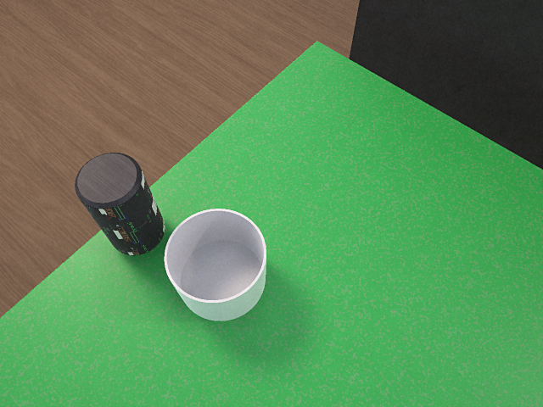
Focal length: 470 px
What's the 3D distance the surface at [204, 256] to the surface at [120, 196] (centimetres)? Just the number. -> 14
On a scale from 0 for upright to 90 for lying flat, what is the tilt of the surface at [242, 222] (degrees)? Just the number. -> 2
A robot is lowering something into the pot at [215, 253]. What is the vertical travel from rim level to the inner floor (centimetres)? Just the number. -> 7
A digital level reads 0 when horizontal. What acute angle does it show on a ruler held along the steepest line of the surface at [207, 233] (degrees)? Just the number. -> 88
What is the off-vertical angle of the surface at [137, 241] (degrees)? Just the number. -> 0
